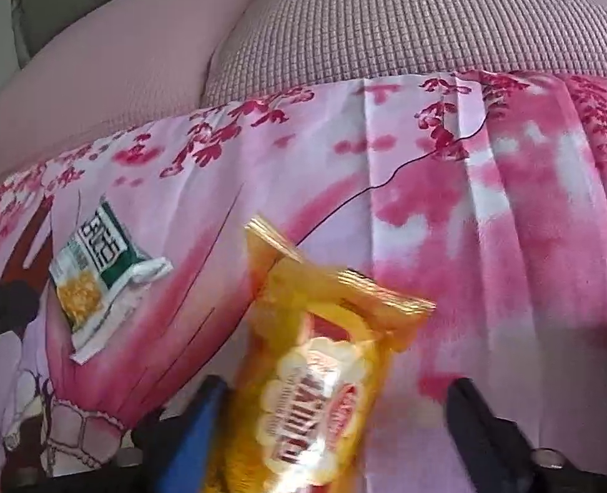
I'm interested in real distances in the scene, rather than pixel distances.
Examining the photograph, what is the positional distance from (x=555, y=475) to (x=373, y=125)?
0.186m

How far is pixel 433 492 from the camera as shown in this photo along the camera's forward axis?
107 millimetres

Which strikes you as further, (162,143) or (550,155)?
(162,143)

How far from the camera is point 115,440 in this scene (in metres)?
0.151

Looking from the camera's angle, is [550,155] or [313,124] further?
[313,124]

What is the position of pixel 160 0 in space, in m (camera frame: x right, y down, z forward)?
(-0.244, -0.414, 0.515)

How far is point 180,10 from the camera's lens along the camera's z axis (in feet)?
1.502

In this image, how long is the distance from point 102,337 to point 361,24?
11.13 inches

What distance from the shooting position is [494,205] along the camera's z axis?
15.6cm

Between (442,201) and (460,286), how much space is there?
0.141 feet

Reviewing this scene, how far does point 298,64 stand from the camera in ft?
0.909

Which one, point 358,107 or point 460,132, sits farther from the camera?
point 358,107

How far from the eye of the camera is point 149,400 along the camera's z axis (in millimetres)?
157

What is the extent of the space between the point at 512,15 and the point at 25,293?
13.98 inches

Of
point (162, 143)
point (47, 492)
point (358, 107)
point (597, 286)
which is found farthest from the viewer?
point (162, 143)

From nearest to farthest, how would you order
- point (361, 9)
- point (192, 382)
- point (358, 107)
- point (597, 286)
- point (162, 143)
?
point (597, 286) < point (192, 382) < point (358, 107) < point (162, 143) < point (361, 9)

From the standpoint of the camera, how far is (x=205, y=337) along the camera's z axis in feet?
0.545

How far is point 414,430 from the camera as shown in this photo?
121mm

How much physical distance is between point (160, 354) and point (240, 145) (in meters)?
0.125

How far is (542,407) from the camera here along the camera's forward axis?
10.9 centimetres

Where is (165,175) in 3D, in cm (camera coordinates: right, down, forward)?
(-8.8, -4.6, 23.1)

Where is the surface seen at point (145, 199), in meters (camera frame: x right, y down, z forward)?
(-0.098, -0.030, 0.224)

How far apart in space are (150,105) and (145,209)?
18.4 centimetres
